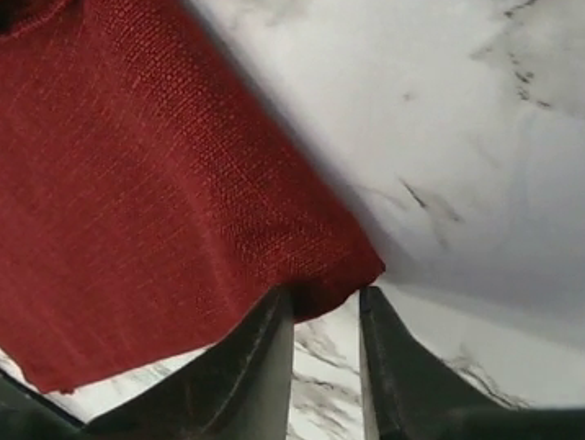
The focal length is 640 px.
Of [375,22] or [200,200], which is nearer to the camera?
[375,22]

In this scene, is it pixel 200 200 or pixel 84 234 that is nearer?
pixel 200 200

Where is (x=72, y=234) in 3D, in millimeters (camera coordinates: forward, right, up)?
(218, -72, -5)

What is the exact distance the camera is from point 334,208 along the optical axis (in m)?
0.15

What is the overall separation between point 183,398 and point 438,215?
0.07 metres

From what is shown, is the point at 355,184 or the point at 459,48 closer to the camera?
the point at 459,48

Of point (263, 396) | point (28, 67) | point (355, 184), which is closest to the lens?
point (263, 396)

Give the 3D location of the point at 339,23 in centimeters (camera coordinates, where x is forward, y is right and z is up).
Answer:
(11.9, 0.9, 3.7)

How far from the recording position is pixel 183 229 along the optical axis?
0.592 feet

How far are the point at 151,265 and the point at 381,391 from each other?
129mm

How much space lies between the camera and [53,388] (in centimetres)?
31.7

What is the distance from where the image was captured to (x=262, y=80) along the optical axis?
13.8 cm

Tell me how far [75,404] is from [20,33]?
24.4 cm

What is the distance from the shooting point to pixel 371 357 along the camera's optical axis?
101 mm

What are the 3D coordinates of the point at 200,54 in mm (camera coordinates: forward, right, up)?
(138, -19, 35)

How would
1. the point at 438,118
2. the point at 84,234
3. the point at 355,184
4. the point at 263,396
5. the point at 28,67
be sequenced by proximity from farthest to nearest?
the point at 84,234 → the point at 28,67 → the point at 355,184 → the point at 438,118 → the point at 263,396

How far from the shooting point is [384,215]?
142mm

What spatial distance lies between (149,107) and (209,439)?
0.323 ft

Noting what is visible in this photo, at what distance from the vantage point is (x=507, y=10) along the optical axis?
100mm

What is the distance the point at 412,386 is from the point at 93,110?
120 millimetres

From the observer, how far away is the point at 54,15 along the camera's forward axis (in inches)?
5.81

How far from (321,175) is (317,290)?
0.03 meters

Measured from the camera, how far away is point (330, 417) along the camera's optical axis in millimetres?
212
